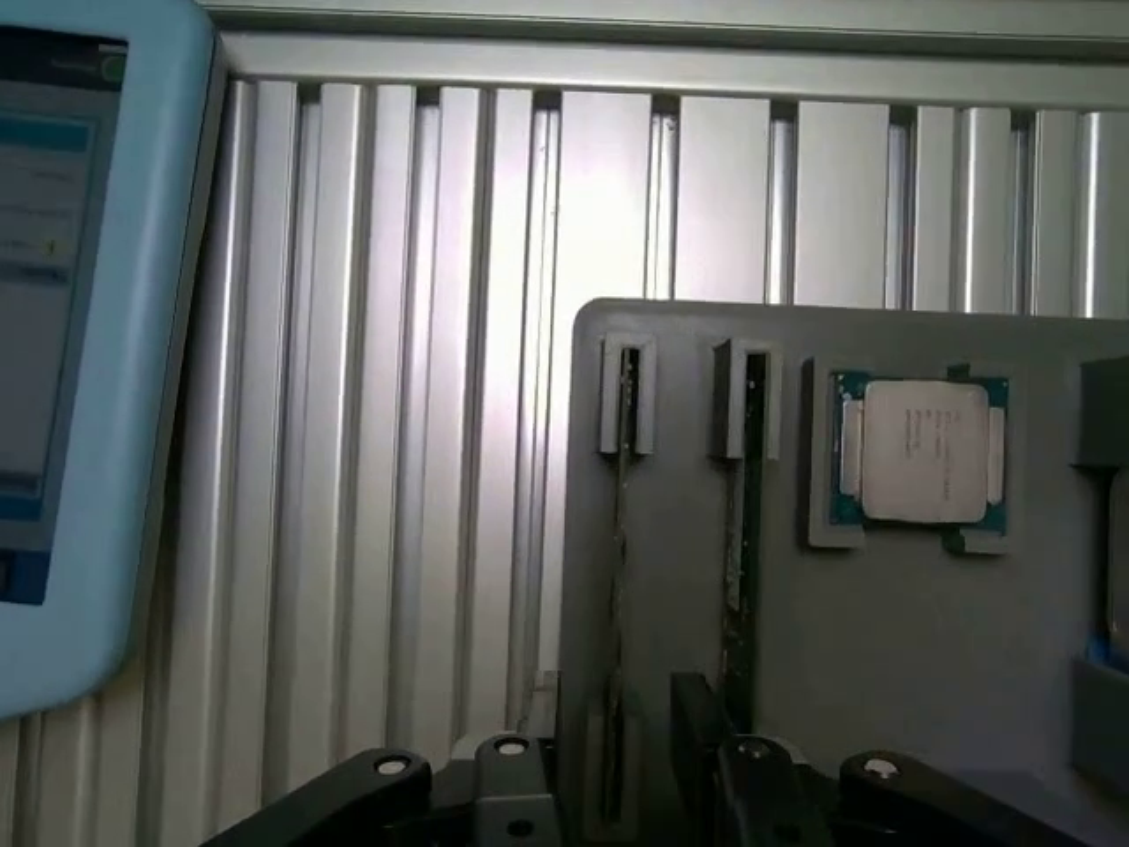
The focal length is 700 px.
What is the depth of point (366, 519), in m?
0.230
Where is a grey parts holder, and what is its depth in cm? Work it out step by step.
Position in the image: (895, 643)
Edge pixels: (563, 572), (1098, 572)
Size in pixels = 1098 − 563 = 535 px
True size ≈ 17.0 cm
Depth = focal length × true size / size in pixels = 700 × 17.0 / 535 = 22.2 cm
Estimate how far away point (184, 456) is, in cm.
22.9
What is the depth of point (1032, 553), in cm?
21.8
